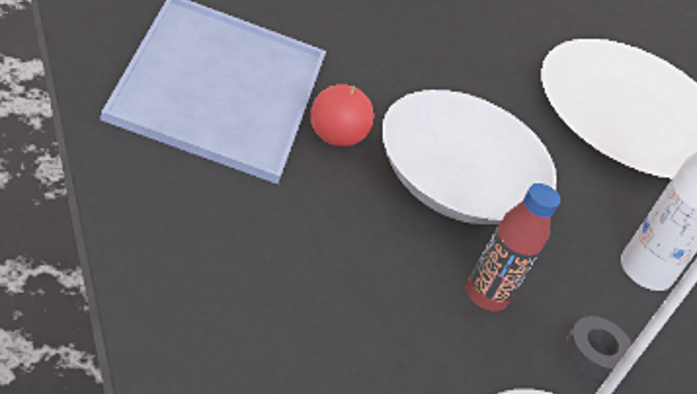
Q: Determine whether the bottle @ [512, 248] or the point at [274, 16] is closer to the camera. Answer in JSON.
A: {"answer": "bottle @ [512, 248]"}
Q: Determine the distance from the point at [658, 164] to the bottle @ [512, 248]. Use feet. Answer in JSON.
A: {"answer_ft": 1.2}
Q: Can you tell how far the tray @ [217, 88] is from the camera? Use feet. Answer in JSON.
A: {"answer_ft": 4.0}
